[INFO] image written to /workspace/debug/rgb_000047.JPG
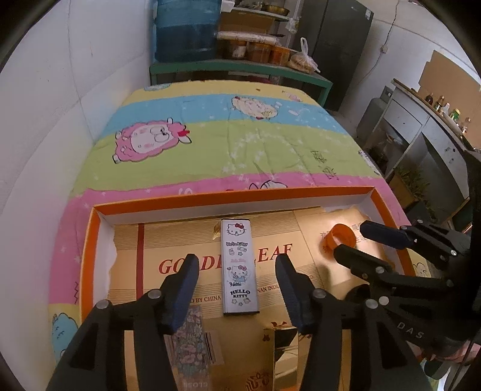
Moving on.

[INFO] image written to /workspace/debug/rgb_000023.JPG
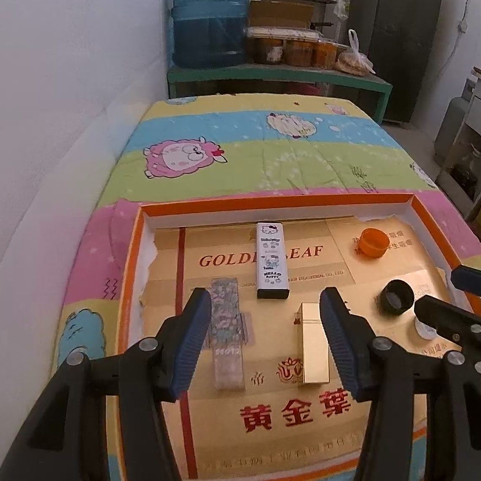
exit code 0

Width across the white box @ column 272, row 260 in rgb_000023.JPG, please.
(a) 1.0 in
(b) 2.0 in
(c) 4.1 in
a
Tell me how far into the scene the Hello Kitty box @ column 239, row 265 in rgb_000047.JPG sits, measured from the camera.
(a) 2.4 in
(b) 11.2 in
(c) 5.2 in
c
